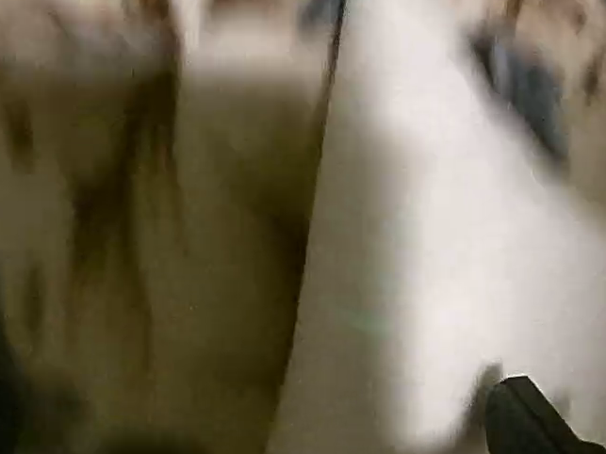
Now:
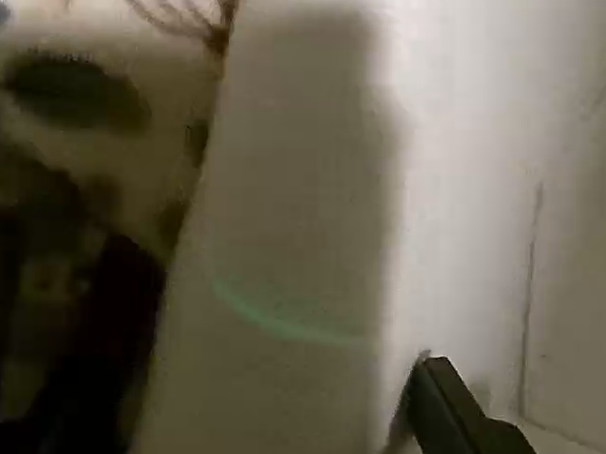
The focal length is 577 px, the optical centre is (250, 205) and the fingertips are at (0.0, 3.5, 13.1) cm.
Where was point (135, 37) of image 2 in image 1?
[202, 414]
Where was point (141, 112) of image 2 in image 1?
out of view
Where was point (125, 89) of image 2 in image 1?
out of view
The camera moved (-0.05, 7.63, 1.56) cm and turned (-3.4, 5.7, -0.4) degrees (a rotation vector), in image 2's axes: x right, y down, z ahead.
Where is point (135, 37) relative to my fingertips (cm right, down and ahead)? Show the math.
In image 1: (202, 414)
Lens distortion: small
With the camera's turn undone = (202, 414) rotated by (3.4, -5.7, 0.4) degrees = (144, 378)
Shift in y = 378 − 37 = 341 px
Pixels from centre = 378 − 205 = 173 px
Depth = (focal length × move down − pixels from centre × move ahead) ÷ shift = (577 × 7.63 − 173 × 1.56) ÷ 341 = (4402.51 − 269.88) ÷ 341 = 4132.63 ÷ 341 = 12.1 cm
Right of the camera ≈ -2.5 cm
Down from the camera ≈ -3.7 cm
Offset = (right, down, depth) − fingertips = (-2.5, -3.7, 12.1) − (0.0, 3.5, 13.1) = (-2.5, -7.2, -1.0) cm
Between the fingers? no
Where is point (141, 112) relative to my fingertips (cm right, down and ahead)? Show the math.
In image 1: out of view, so can't triangulate
Depth by eye ≈ 11.5 cm
Right of the camera = (x − centre x) × depth ÷ focal length = (141 − 250) × 11.5 ÷ 577 = -2.2 cm
Down from the camera = (y − centre y) × depth ÷ focal length = (112 − 205) × 11.5 ÷ 577 = -1.9 cm
Offset = (right, down, depth) − fingertips = (-2.2, -1.9, 11.5) − (0.0, 3.5, 13.1) = (-2.2, -5.4, -1.6) cm
Between the fingers? no
